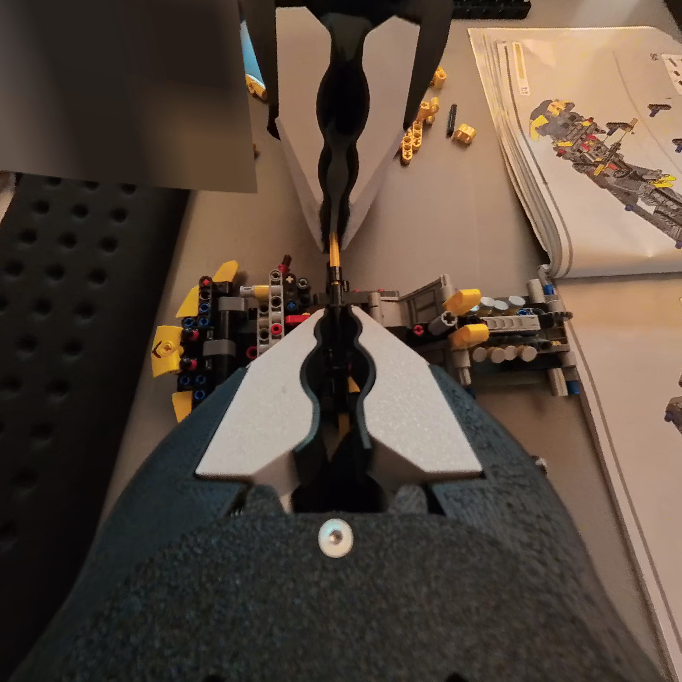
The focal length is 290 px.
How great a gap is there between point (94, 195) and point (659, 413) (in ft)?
1.23

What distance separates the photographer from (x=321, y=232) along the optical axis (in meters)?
0.15

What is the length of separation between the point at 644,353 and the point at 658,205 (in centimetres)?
10.8

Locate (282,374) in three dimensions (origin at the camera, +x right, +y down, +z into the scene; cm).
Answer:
(-1.9, 1.1, 9.2)

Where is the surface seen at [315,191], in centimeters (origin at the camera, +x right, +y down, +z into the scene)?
(-1.3, -7.5, 14.4)

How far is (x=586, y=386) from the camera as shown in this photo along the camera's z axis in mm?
177

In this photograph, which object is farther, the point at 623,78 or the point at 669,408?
the point at 623,78

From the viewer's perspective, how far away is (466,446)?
0.07 meters

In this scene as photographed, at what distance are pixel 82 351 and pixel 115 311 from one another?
0.087ft

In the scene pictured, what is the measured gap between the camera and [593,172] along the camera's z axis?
0.22m

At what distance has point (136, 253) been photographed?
174 millimetres

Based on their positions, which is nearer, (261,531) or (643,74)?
(261,531)

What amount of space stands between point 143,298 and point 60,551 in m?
0.13

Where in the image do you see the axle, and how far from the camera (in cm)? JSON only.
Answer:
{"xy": [334, 254], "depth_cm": 15.5}

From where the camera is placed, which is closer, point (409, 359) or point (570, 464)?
point (409, 359)

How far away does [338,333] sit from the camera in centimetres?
14.3

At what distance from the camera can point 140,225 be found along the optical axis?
179mm

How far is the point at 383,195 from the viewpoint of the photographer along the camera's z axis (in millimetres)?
217
